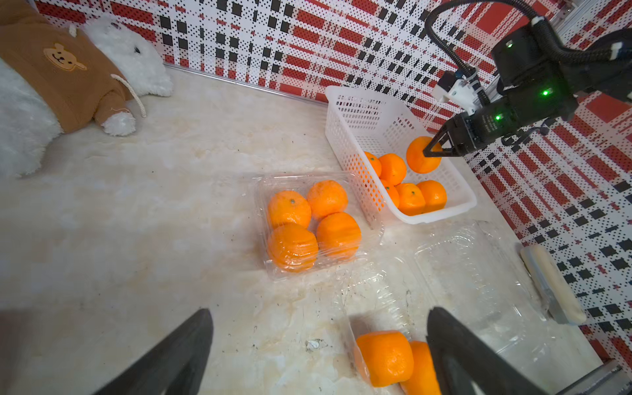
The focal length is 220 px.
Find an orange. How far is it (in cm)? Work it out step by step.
Location: (419, 158)
Endpoints: (414, 139), (429, 172)
Span in the image = √((429 - 414)² + (172 - 139)²) = 36 px
Physical span ≈ 7.5 cm
Depth = focal length · physical span / span in the image = 220 · 7.5 / 36 = 45.8 cm
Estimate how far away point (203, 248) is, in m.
0.319
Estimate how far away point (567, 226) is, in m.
0.601
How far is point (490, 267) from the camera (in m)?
0.532
